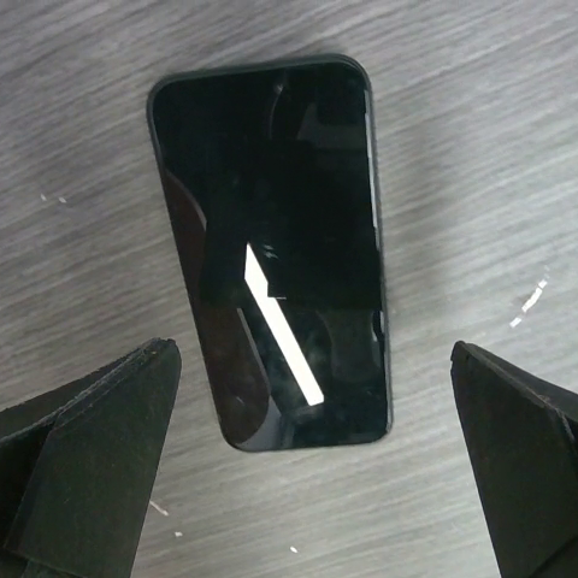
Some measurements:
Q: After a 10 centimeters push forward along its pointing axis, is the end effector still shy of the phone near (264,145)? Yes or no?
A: no
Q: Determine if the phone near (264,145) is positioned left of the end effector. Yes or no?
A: yes
